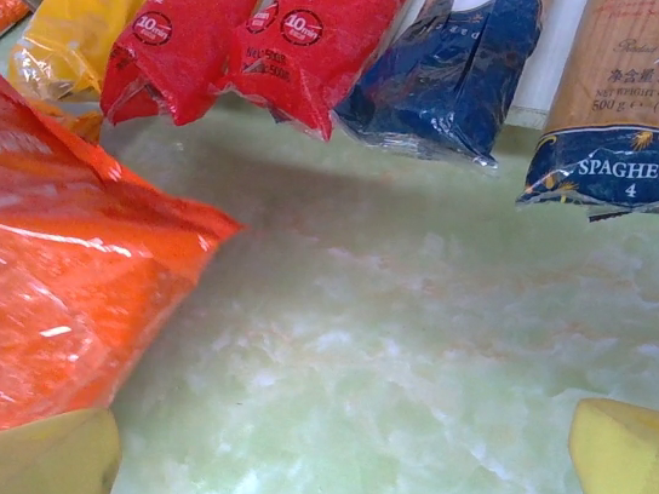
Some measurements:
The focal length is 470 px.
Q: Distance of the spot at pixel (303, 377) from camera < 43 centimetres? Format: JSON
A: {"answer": true}
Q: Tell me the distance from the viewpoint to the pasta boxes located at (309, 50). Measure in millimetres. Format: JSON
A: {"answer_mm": 230}
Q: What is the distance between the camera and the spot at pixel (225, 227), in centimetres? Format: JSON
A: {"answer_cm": 18.2}
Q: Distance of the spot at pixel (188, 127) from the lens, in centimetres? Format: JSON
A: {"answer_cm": 37.4}
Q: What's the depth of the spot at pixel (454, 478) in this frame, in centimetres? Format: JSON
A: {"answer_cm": 23.7}
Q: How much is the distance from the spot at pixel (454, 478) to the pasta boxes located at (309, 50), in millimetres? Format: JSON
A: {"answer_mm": 226}
